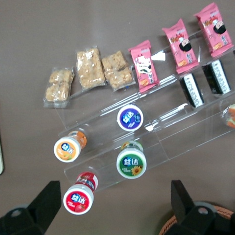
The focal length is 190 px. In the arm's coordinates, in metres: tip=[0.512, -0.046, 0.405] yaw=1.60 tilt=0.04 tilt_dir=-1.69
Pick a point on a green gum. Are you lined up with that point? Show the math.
Green gum: at (130, 164)
Spot straight below the gripper: (130, 128)
Offset right in the picture ≈ 0.002 m
Offset up in the picture ≈ -0.053 m
Picture right, in the arm's axes = (cos(yaw), sin(yaw)) = (cos(1.60), sin(1.60)) = (-0.029, 1.000)
Picture up, in the arm's axes = (-sin(yaw), cos(yaw)) = (-1.000, -0.029)
Move = offset right × picture right + offset up × picture up = 0.002 × (-0.029, 1.000) + (-0.053) × (-1.000, -0.029) = (0.053, 0.004) m
Goal = tip + move = (0.512, -0.046) + (0.053, 0.004) = (0.565, -0.042) m
Distance to move = √(0.053² + 0.004²) = 0.053 m
Lined up (within 0.02 m)? 0.053 ≥ 0.02, so no
